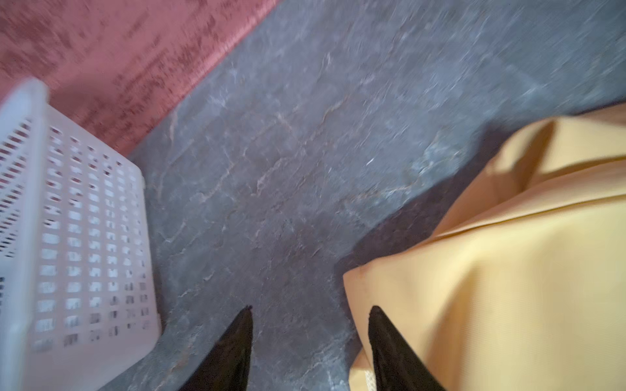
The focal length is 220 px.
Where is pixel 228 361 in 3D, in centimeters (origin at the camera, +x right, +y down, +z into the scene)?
(-2.6, 4.9, 6.8)

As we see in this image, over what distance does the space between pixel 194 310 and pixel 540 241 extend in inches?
9.88

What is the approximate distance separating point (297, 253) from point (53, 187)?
0.184 metres

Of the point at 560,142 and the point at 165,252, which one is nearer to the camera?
the point at 560,142

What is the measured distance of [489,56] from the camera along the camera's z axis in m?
0.155

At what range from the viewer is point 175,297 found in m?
0.212

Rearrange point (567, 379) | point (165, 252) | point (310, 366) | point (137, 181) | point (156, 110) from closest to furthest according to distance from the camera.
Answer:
point (567, 379)
point (310, 366)
point (165, 252)
point (137, 181)
point (156, 110)

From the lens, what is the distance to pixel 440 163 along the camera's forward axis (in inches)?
5.95

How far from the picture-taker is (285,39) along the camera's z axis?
0.767ft

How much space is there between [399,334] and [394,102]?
15.3 centimetres

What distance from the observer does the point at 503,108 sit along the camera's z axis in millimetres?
144

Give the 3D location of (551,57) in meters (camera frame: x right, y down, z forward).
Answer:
(0.154, -0.082, 0.140)

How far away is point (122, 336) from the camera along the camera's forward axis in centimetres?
16.8

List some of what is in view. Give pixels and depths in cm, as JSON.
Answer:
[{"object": "white perforated basket", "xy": [84, 236], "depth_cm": 16.7}]

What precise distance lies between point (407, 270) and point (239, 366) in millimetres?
94

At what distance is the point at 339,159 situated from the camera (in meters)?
0.180

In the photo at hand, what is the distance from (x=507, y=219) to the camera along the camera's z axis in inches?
4.31

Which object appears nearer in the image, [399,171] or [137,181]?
[399,171]
